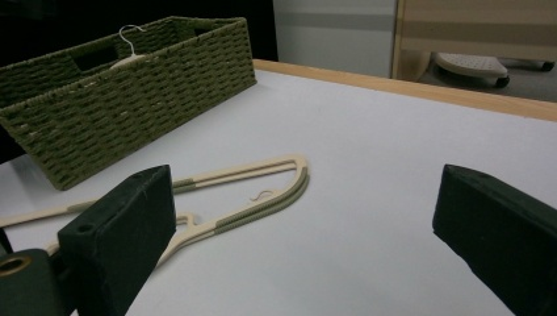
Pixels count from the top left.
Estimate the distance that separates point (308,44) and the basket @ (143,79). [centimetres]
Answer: Looks like 141.3 centimetres.
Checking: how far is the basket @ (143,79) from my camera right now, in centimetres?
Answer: Estimated at 40.8 centimetres.
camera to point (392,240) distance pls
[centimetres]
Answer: It's roughly 24.7 centimetres from the lens.
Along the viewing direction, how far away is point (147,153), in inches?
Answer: Around 16.7 inches.
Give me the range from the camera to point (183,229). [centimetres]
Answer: Point (183,229) sits about 29.1 centimetres away.
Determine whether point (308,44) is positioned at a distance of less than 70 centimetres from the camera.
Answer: No
